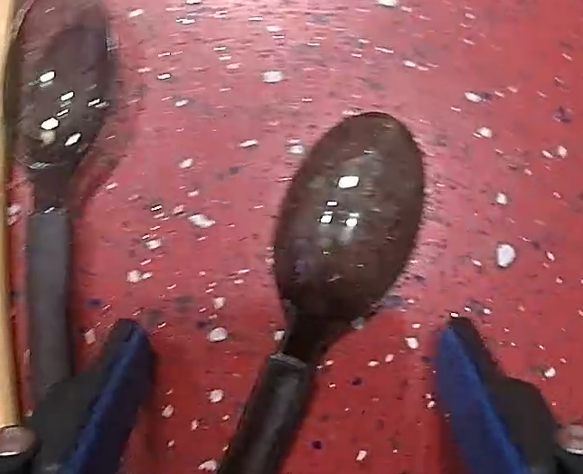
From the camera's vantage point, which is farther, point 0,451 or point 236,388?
point 236,388

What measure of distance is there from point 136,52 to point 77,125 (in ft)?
0.079

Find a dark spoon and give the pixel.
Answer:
(348, 216)

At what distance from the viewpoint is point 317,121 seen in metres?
0.130

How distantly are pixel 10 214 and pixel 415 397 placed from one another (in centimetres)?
10.9

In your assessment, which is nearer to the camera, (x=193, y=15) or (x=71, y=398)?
(x=71, y=398)

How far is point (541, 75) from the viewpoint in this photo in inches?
5.18

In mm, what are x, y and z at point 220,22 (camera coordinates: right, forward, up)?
(-18, 133, 54)

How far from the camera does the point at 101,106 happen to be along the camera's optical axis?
0.131 m

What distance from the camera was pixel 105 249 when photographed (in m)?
0.128

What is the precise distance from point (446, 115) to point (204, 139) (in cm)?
5.9

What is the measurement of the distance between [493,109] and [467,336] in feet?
0.188

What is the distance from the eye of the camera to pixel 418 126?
130mm

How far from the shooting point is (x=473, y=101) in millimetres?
131

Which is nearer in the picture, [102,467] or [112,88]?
[102,467]

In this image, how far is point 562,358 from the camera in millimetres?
124

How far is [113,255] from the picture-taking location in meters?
0.128

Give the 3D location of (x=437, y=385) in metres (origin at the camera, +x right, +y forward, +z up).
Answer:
(0.033, 0.121, -0.034)
